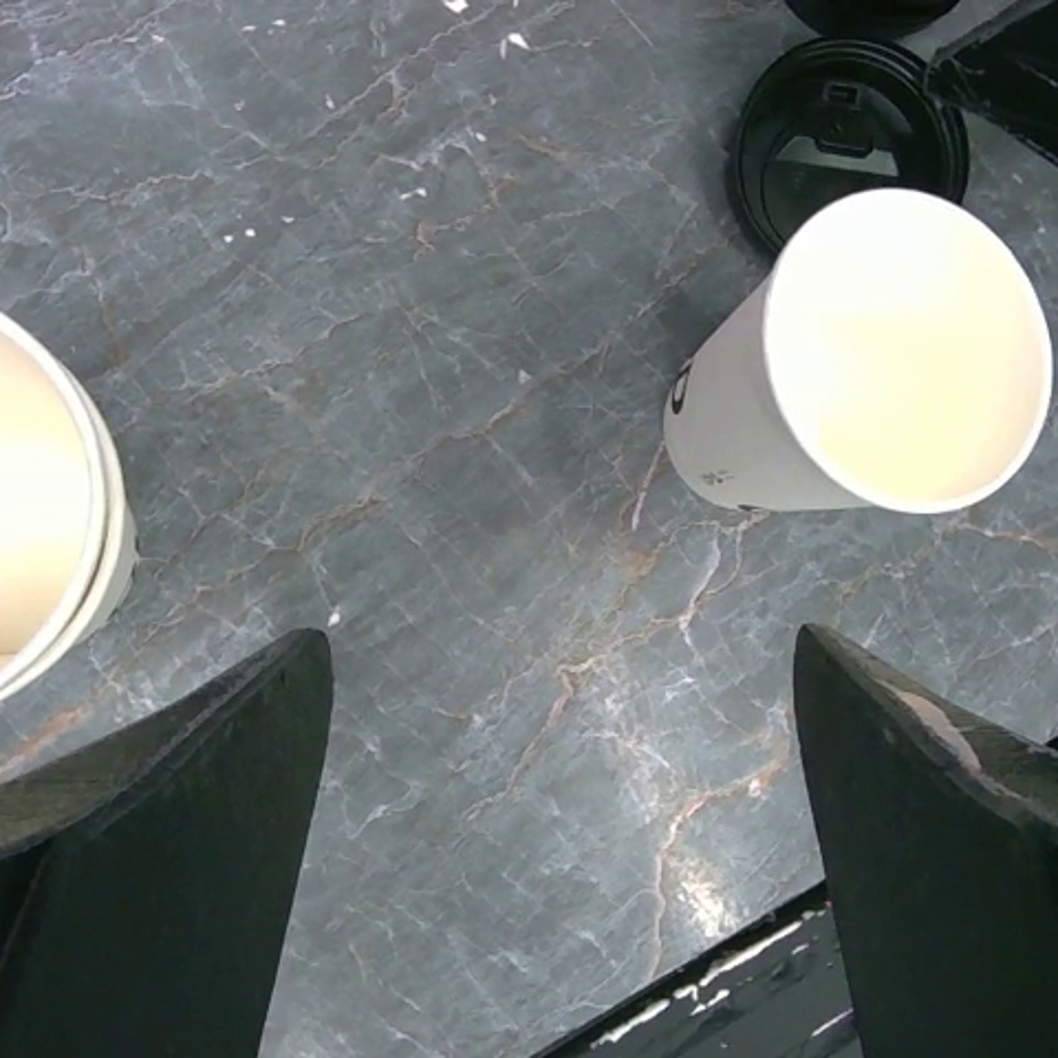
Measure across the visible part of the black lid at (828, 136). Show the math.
Physical size ≈ 8.7 cm
Edges: (729, 164), (944, 105)
Size in the image = √((944 - 729)² + (164 - 105)²) = 223 px
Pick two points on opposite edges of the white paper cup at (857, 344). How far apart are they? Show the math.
Physical size ≈ 8.4 cm
Edges: (855, 504), (860, 191)
Size in the image = √((860 - 855)² + (504 - 191)²) = 313 px
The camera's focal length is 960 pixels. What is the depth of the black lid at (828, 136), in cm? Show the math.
Depth = focal length × physical size / size in the image = 960 × 8.7 / 223 = 37.5 cm
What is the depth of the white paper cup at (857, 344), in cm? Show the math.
Depth = focal length × physical size / size in the image = 960 × 8.4 / 313 = 25.8 cm
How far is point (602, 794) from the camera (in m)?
0.33
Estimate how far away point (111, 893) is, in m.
0.08
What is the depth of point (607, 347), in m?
0.35
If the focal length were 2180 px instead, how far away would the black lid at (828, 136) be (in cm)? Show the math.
Depth = focal length × physical size / size in the image = 2180 × 8.7 / 223 = 85.0 cm
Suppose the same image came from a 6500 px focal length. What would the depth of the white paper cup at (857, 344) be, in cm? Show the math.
Depth = focal length × physical size / size in the image = 6500 × 8.4 / 313 = 174.4 cm
